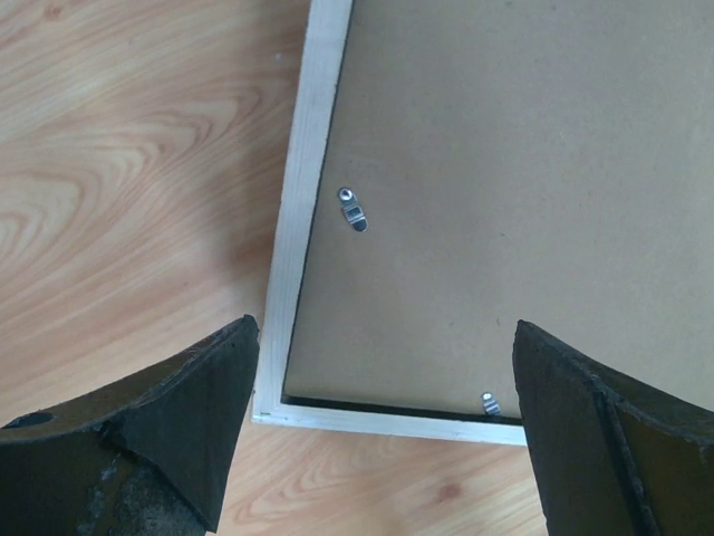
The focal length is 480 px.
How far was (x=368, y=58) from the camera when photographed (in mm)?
209

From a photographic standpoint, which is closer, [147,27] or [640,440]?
[640,440]

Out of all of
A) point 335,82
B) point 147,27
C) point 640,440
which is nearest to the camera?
point 640,440

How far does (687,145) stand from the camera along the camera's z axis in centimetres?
23.5

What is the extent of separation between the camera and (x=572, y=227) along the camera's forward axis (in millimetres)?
247

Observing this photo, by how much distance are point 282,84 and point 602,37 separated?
155mm

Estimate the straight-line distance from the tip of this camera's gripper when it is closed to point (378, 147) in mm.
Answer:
106

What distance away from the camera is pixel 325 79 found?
20.6 cm

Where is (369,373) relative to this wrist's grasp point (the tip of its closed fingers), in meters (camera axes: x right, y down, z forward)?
(-0.001, 0.040, 0.120)

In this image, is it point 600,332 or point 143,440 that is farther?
point 600,332

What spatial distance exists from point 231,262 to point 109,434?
19.7cm

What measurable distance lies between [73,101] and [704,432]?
0.904 feet

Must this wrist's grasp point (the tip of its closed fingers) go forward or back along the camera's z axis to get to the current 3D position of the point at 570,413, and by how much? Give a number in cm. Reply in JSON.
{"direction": "back", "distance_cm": 4.9}

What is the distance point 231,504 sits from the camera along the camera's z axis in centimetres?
29.2

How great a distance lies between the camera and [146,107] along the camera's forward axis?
0.244 meters

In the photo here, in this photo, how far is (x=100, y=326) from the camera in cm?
26.2

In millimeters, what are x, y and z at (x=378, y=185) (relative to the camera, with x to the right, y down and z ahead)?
(11, -39, 230)

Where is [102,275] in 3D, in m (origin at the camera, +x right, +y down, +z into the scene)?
(-0.131, 0.004, 0.257)

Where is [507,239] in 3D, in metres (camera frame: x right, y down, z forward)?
(0.078, -0.015, 0.247)

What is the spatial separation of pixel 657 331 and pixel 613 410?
0.778 feet

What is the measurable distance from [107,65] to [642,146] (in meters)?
0.265

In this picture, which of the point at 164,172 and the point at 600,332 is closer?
the point at 164,172

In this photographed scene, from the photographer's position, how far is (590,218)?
246mm

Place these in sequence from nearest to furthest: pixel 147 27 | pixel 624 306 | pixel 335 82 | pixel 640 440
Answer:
pixel 640 440
pixel 335 82
pixel 147 27
pixel 624 306

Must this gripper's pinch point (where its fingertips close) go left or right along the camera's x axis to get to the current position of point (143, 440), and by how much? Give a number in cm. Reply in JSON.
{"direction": "left", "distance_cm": 4.3}

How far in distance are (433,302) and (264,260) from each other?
94 millimetres

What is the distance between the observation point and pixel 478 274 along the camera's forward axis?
253mm
